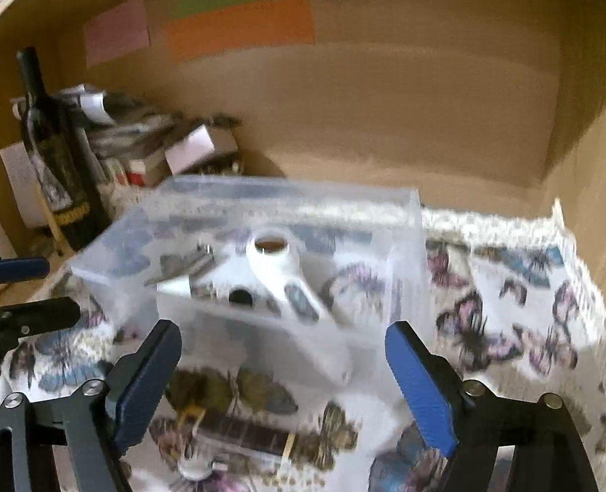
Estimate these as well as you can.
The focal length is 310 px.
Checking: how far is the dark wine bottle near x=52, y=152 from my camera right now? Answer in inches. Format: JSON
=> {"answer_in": 10.2}
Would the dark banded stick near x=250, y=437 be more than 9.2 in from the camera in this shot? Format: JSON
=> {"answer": false}
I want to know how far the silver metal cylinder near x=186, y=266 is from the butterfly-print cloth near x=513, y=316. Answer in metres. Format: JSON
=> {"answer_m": 0.320}
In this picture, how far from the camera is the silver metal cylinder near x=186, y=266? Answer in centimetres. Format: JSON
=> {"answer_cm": 29.6}
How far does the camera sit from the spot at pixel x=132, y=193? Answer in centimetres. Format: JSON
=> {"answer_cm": 35.1}
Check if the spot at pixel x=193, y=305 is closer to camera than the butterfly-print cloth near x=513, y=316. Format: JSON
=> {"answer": true}
